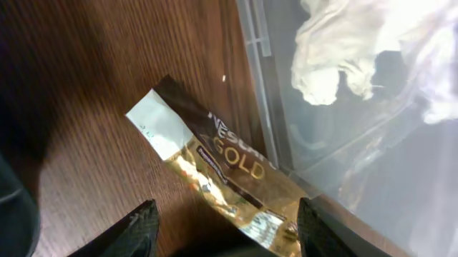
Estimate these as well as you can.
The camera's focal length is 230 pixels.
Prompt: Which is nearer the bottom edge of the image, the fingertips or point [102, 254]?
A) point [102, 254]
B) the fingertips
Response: A

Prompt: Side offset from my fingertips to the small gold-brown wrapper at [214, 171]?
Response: left 6 mm

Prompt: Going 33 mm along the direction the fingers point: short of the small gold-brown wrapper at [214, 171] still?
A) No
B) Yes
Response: A

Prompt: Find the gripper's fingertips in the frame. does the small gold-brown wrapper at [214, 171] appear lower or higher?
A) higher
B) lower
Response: A

